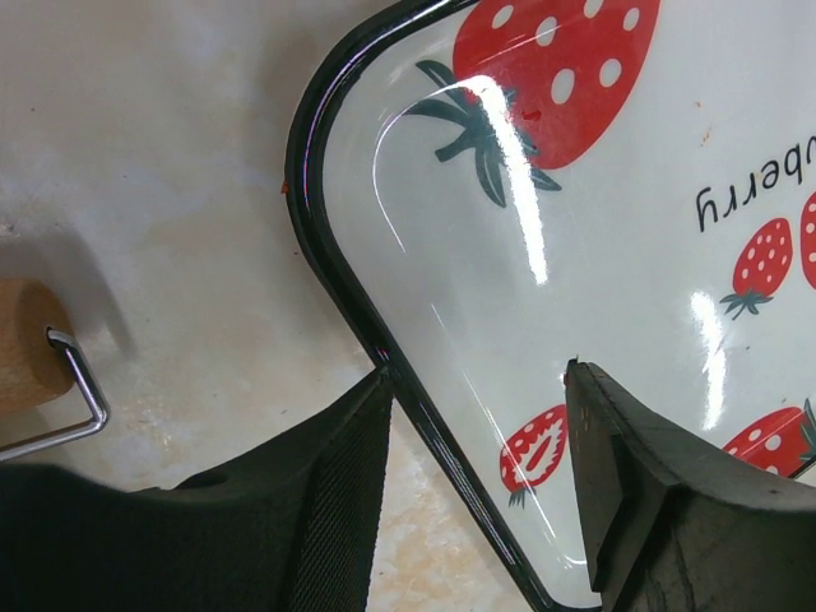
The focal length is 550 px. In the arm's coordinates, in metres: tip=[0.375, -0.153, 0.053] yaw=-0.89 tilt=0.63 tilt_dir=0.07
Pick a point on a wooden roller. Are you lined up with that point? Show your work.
Wooden roller: pixel (3, 372)
Where the gripper would land, going straight down: (451, 337)
Error right in the picture ≈ -0.101 m
Error up in the picture ≈ 0.021 m (as if seen from straight overhead; perspective puts the point's pixel below the landing spot)
Picture right, in the arm's axes = (cos(yaw), sin(yaw)) = (cos(-0.89), sin(-0.89)) = (0.629, -0.777)
Picture up, in the arm's axes = (-sin(yaw), cos(yaw)) = (0.777, 0.629)
Move = error right × picture right + error up × picture up = -0.101 × (0.629, -0.777) + 0.021 × (0.777, 0.629) = (-0.047, 0.092) m
New position = tip + move = (0.375, -0.153) + (-0.047, 0.092) = (0.328, -0.061) m
Length of the move = √((-0.047)² + 0.092²) = 0.103 m
Lined up (within 0.02 m)? 0.103 ≥ 0.02, so no
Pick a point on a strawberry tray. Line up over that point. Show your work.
Strawberry tray: pixel (615, 181)
Where the gripper would land, going straight down: (451, 337)
Error right in the picture ≈ 0.056 m
Error up in the picture ≈ 0.045 m
Picture right, in the arm's axes = (cos(yaw), sin(yaw)) = (cos(-0.89), sin(-0.89)) = (0.629, -0.777)
Picture up, in the arm's axes = (-sin(yaw), cos(yaw)) = (0.777, 0.629)
Move = error right × picture right + error up × picture up = 0.056 × (0.629, -0.777) + 0.045 × (0.777, 0.629) = (0.070, -0.015) m
New position = tip + move = (0.375, -0.153) + (0.070, -0.015) = (0.445, -0.168) m
Length of the move = √(0.070² + (-0.015)²) = 0.072 m
Lined up before moving (within 0.02 m)? 0.072 ≥ 0.02, so no
